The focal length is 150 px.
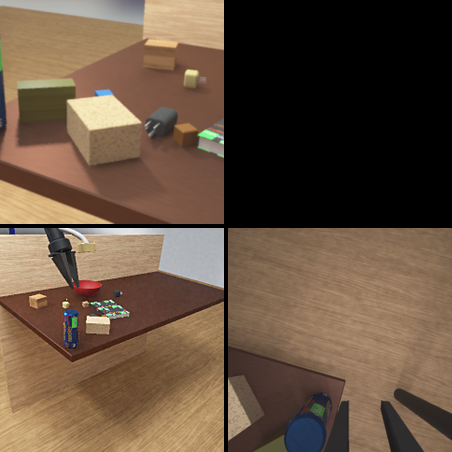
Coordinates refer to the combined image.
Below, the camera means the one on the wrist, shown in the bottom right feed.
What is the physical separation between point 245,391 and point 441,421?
68.7 cm

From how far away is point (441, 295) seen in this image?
1.222 meters

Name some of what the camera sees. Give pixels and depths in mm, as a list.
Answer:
- can (309, 428): 200 mm
- box (228, 409): 288 mm

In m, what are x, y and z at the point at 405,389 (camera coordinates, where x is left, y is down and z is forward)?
(-0.502, 0.369, 1.133)

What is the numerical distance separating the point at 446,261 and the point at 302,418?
1699mm

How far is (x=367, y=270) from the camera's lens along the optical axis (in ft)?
4.133

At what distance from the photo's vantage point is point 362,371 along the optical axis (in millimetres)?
1154

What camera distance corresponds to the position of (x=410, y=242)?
1.291 m

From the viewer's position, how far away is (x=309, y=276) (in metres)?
1.258

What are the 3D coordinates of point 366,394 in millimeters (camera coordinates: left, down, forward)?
(-201, 399, 1134)

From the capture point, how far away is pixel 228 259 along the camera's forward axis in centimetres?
128.7

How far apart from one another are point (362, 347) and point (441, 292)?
848mm

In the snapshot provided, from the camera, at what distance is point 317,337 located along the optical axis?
1192 millimetres

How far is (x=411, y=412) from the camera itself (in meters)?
1.113
